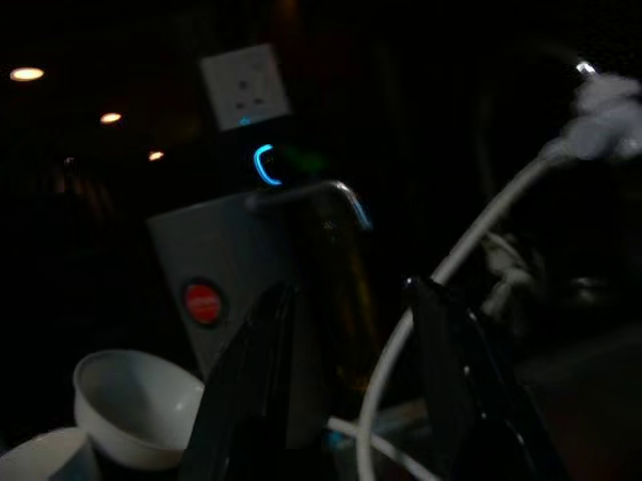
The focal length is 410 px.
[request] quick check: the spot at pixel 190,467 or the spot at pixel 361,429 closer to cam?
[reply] the spot at pixel 190,467
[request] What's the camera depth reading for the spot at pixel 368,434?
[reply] about 0.319m
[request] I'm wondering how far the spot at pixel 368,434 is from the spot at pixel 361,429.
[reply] about 0.007m
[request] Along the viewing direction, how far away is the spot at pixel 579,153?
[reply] about 0.288m
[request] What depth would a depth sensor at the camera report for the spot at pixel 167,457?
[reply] about 0.352m
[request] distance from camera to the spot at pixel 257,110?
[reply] about 0.479m
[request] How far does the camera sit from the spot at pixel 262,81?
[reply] about 0.477m
